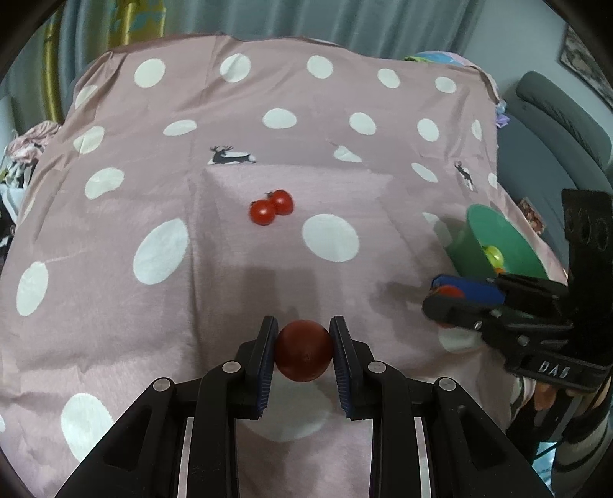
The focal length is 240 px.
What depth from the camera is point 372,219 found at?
11.50 inches

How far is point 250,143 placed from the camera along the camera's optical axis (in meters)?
0.351

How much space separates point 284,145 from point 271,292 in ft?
0.895

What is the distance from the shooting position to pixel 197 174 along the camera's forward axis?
0.247 meters

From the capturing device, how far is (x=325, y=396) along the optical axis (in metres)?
0.163

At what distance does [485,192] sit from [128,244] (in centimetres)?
81.0

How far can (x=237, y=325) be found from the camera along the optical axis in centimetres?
18.6

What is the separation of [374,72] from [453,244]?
19.94 inches

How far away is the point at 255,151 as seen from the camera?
0.335 meters

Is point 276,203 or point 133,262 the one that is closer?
point 133,262

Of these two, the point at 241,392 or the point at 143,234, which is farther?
the point at 143,234

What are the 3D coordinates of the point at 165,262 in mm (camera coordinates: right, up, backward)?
(-121, -1, -180)

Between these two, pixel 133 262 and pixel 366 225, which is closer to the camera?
pixel 133 262

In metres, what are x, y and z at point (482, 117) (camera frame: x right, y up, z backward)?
(0.546, 0.441, -0.461)

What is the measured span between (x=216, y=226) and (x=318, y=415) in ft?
0.635

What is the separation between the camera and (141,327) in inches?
5.84

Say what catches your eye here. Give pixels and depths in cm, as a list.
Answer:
- dark red round tomato [304,356]: 9.8 cm
- green plastic bowl [479,245]: 20.2 cm

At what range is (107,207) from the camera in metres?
0.212
